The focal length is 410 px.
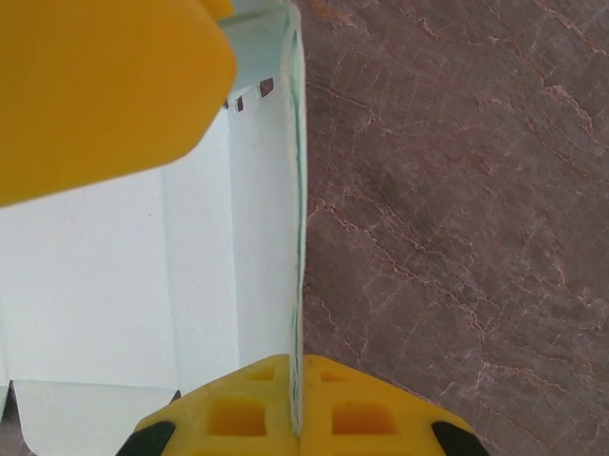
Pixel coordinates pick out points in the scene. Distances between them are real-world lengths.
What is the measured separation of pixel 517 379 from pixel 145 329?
0.760 feet

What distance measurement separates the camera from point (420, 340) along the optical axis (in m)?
0.26

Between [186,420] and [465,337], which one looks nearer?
[186,420]

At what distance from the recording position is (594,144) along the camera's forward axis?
26.6 cm

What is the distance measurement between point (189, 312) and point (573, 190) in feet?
0.82

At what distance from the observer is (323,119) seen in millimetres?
248

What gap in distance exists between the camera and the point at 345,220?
25.1 cm

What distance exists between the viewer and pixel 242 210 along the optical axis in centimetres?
21.7

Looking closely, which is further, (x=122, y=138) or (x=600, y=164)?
(x=600, y=164)

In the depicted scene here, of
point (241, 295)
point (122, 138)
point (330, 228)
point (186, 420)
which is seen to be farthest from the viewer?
point (330, 228)

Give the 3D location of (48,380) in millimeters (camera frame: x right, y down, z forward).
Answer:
(-145, 86, 232)

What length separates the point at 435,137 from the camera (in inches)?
10.06

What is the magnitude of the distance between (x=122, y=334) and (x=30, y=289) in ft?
0.18

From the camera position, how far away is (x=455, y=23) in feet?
0.84

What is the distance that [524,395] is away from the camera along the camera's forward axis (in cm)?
26.5

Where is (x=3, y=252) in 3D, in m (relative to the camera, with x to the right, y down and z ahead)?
(-0.162, 0.013, 0.220)

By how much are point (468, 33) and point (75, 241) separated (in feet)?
0.87

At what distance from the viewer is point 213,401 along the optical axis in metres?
0.07

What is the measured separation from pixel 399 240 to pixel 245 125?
0.385ft

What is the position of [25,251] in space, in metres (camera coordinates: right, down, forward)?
(-0.151, 0.013, 0.221)

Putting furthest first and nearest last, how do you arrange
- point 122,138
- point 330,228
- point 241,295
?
point 330,228 → point 241,295 → point 122,138

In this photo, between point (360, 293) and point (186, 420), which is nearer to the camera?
point (186, 420)

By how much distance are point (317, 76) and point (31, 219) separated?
0.18 meters
